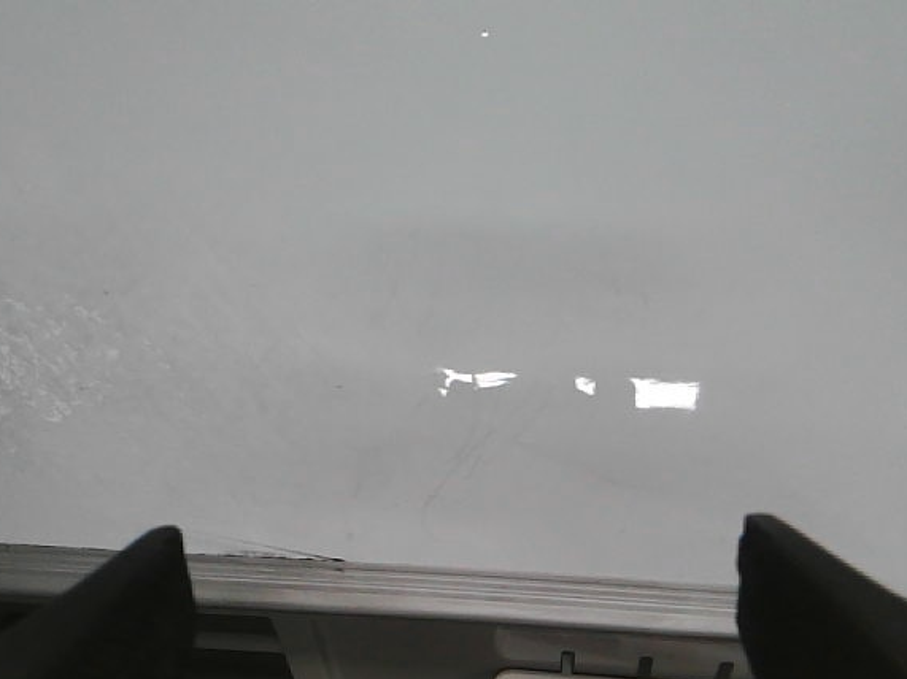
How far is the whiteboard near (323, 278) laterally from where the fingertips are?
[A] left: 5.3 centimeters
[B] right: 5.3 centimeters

A

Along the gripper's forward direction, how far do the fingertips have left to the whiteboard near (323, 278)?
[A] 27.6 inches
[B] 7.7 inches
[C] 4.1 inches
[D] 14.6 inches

B

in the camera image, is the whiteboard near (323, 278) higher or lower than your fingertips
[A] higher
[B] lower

A

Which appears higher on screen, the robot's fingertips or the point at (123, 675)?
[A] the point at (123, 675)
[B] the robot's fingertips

B

